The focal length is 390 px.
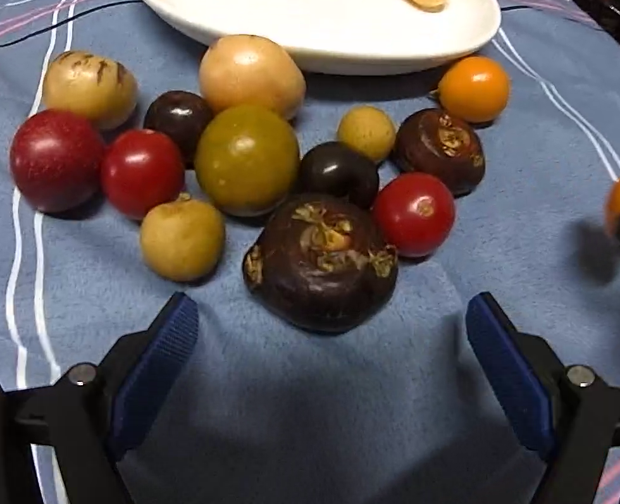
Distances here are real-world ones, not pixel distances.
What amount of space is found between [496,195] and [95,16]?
0.855 feet

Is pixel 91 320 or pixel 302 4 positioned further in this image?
pixel 302 4

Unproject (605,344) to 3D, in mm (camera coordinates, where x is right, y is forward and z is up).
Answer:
(128, 132, -47)

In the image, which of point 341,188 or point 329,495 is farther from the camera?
point 341,188

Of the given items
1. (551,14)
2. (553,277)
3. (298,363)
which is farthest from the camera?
(551,14)

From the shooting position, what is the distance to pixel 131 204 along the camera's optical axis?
12.3 centimetres

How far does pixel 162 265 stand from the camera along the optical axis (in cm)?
11.8

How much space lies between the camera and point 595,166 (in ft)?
0.601

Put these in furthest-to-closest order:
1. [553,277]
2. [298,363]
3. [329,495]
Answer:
[553,277]
[298,363]
[329,495]

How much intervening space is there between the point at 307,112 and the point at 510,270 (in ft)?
0.379

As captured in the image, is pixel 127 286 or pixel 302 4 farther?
pixel 302 4

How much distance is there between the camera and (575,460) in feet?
0.161

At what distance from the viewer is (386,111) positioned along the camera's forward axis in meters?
0.179

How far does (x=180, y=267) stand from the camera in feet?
0.389

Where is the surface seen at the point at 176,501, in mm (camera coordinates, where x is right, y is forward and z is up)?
(-40, 94, -76)

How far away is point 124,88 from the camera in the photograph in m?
0.136

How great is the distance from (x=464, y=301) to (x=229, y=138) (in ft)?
0.336

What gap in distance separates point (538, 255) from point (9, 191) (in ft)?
0.765

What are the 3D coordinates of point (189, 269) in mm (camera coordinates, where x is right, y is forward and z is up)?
(-38, 120, -6)

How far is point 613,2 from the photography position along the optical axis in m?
0.600

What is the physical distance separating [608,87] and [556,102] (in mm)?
94

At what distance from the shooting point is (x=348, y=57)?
0.149 m

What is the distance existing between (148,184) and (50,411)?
3.23 inches
